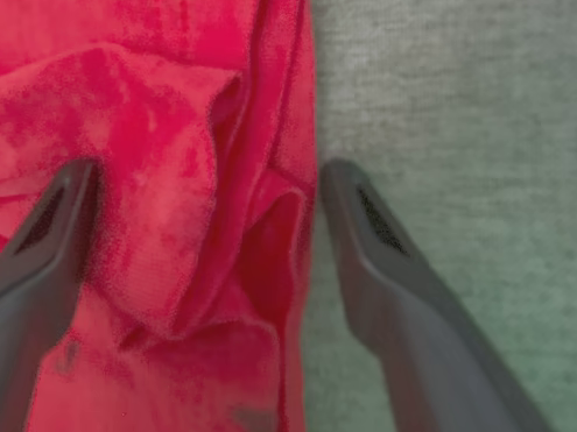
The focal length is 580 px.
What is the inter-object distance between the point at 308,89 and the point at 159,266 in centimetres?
3.8

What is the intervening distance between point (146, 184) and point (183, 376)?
3.7cm

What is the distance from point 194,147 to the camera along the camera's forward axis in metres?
0.087

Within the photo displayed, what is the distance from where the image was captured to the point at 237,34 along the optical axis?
0.293 ft

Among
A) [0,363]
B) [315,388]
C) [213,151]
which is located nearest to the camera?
[0,363]

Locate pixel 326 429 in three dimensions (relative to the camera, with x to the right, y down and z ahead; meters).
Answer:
(0.006, 0.038, 0.110)

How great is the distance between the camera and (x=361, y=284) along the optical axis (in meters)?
0.086

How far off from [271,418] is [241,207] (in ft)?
0.128

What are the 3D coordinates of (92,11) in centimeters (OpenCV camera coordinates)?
(-3.4, -3.6, 9.4)

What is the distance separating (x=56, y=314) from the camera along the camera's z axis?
8.2 centimetres

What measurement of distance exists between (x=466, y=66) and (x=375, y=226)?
0.098 ft

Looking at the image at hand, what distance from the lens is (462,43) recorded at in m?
0.094

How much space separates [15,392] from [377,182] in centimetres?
6.3

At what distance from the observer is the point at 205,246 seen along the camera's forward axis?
3.75 inches

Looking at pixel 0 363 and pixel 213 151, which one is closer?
pixel 0 363

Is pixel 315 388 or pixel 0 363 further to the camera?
pixel 315 388

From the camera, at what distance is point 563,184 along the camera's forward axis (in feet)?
0.316

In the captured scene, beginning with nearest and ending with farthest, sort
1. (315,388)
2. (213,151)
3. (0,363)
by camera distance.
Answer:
1. (0,363)
2. (213,151)
3. (315,388)

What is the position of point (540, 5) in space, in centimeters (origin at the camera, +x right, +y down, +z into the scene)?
(3.9, -3.3, 9.2)

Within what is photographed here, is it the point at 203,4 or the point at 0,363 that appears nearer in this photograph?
the point at 0,363

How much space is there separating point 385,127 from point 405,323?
3.5 cm

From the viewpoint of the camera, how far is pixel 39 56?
0.098 meters

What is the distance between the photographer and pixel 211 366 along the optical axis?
10.5cm
